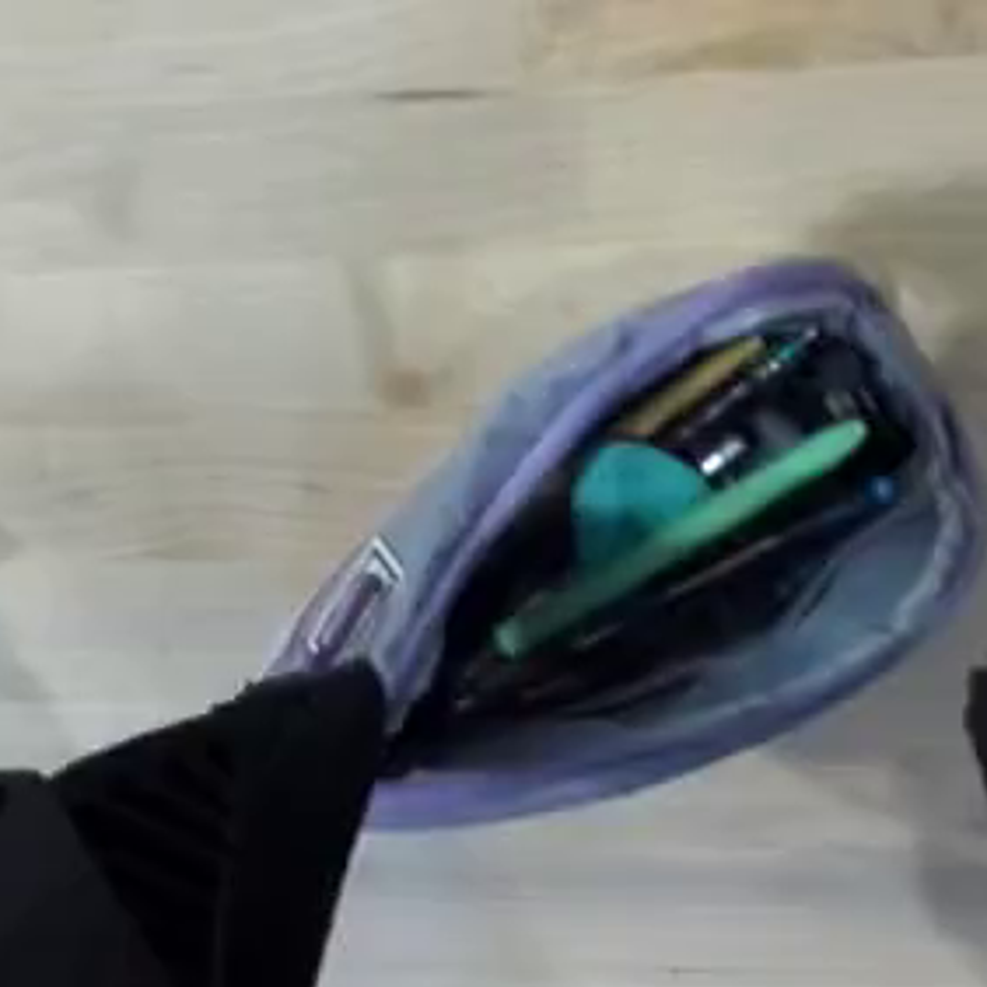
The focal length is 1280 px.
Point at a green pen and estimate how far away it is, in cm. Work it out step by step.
Position in the image: (820, 453)
Opposite edges: (498, 646), (865, 427)
Size in pixels = √((865 − 498)² + (646 − 427)²) = 427 px
Actual size ≈ 11.1 cm
Distance from the camera = focal length × actual size ÷ size in pixels = 1280 × 11.1 ÷ 427 = 33.3 cm
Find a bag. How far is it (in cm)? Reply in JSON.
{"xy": [533, 764], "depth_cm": 30.9}
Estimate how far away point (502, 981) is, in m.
0.42
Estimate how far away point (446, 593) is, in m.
0.30
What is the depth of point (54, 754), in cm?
42.9
